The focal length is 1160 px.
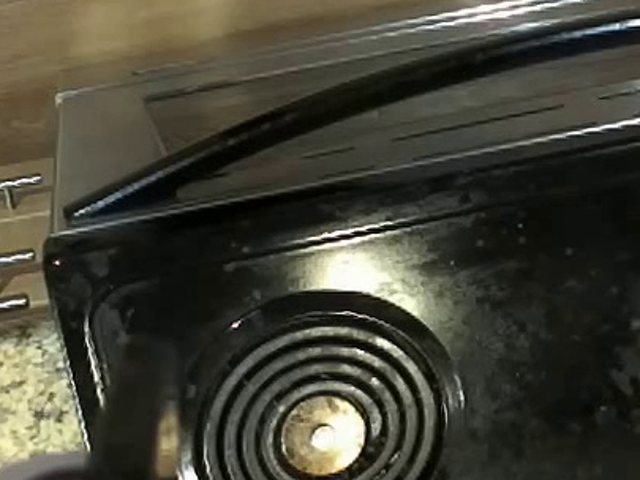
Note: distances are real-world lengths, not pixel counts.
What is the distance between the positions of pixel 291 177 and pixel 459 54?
168mm

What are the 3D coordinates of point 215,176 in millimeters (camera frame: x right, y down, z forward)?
(-68, -41, 747)

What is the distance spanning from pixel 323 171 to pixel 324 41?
749 millimetres

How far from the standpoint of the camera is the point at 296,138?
2.556 ft

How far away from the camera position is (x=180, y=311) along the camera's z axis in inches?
27.36

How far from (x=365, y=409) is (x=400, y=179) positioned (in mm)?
147

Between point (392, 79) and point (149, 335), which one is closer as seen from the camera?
point (149, 335)

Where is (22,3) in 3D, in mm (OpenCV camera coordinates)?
(-375, -297, 1455)

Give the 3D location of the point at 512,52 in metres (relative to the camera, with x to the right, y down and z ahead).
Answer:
(0.132, -0.128, 0.805)

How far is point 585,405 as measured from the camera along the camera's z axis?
76.9 centimetres

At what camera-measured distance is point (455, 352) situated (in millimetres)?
739

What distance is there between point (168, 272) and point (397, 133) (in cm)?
18.7

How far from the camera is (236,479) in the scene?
0.72 meters

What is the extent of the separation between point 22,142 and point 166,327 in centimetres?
87.3

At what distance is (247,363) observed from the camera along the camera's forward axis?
706 mm

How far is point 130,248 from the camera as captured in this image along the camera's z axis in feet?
2.24

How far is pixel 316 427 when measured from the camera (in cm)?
72.6

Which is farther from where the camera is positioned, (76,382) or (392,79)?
(392,79)

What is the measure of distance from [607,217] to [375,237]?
151 millimetres

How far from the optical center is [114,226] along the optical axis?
69.4 centimetres
